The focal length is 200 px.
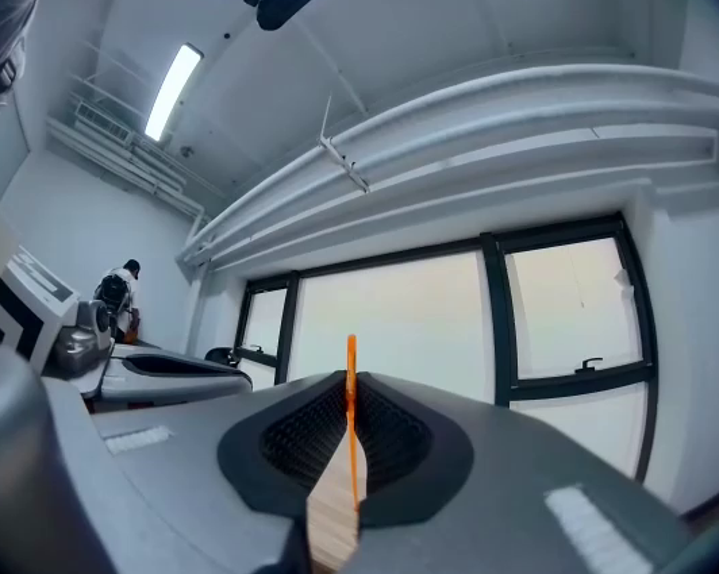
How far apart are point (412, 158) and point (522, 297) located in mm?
920

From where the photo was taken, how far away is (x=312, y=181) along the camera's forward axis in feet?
3.806

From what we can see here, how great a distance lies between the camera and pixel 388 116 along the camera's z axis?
0.686m

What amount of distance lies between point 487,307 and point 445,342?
31.0 centimetres

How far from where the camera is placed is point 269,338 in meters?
1.897

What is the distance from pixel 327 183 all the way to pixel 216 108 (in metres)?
1.840

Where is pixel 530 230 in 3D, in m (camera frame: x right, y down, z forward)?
(0.964, -0.310, 0.926)

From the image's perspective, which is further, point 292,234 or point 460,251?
point 292,234

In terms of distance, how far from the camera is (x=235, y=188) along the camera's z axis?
2.549 meters

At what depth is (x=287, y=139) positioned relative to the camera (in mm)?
1842

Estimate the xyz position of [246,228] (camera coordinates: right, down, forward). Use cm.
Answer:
(-94.5, -47.9, 154.2)

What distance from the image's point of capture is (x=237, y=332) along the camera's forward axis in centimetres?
215.2

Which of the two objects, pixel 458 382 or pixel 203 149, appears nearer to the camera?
pixel 458 382

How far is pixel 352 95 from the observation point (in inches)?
49.84

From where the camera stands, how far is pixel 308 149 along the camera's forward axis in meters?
1.801

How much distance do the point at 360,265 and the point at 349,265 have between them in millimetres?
97

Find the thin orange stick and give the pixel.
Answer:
(352, 407)

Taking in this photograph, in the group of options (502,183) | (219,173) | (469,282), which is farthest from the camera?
(219,173)
